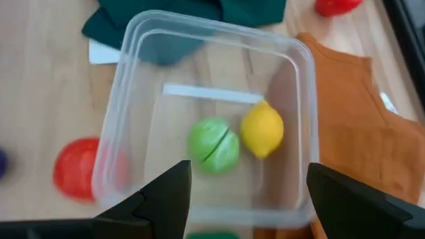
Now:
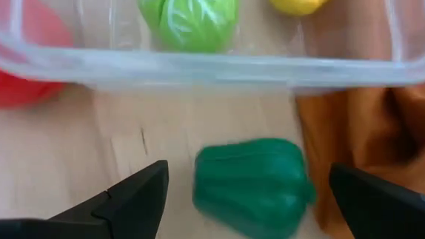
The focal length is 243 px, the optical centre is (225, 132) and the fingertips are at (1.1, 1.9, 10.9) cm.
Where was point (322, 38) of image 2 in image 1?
[272, 177]
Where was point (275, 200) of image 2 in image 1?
out of view
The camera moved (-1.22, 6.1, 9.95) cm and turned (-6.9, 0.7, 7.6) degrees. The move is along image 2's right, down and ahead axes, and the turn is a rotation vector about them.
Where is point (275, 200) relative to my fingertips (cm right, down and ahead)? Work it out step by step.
Same point in image 1: out of view, so can't triangulate
Depth by eye ~ 9.7 cm
Right of the camera = (x - centre x) * depth / focal length = (275 - 225) * 9.7 / 243 = 2.0 cm
Down from the camera = (y - centre y) * depth / focal length = (200 - 132) * 9.7 / 243 = 2.7 cm
Offset = (right, down, depth) - fingertips = (2.0, 2.7, 9.7) - (1.1, 1.9, 10.9) = (0.9, 0.8, -1.2) cm
Would closing now pinch that exact spot? yes
